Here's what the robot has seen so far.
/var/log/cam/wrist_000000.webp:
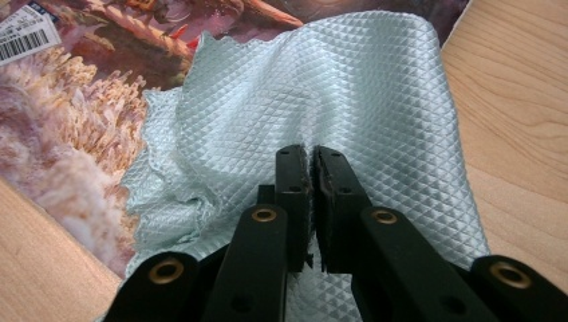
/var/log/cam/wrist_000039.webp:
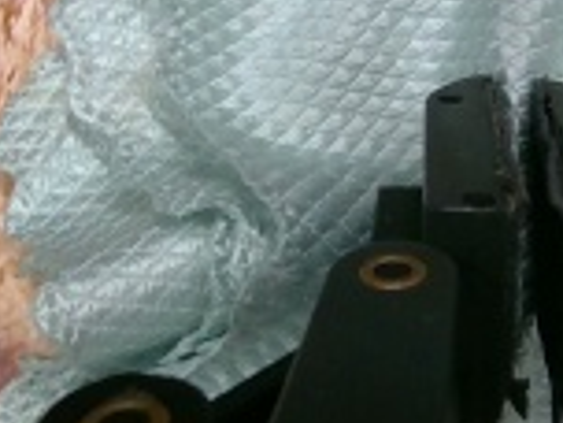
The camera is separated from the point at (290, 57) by 3.9 inches.
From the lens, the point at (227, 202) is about 4.0 inches away.
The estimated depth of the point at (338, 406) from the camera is 2.2 inches.
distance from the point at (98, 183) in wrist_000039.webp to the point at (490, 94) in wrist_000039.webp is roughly 2.0 inches
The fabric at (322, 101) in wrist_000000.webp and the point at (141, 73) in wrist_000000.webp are 3.4 inches apart.
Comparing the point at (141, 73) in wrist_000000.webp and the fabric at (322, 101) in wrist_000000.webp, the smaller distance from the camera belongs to the fabric at (322, 101) in wrist_000000.webp.
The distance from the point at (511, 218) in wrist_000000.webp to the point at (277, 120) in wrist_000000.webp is 4.4 inches.
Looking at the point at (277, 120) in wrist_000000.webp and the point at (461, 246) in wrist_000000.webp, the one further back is the point at (277, 120) in wrist_000000.webp.
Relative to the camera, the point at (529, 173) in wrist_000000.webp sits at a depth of 5.2 inches.
